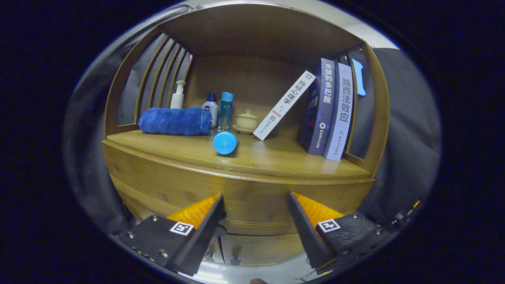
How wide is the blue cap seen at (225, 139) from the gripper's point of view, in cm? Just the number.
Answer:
3.2
